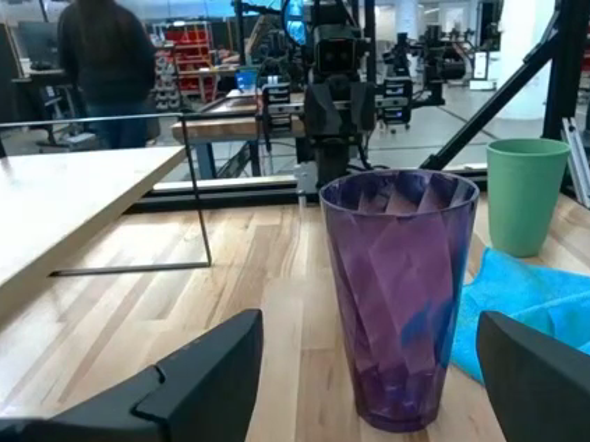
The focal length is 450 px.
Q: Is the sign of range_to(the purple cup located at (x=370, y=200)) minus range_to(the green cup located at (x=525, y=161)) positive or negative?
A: Negative
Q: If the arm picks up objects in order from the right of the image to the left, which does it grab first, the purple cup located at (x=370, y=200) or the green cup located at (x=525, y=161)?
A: The green cup
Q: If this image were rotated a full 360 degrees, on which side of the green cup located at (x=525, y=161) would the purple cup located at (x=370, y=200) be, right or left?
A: Left
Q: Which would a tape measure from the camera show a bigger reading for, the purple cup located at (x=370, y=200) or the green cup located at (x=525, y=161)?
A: The green cup
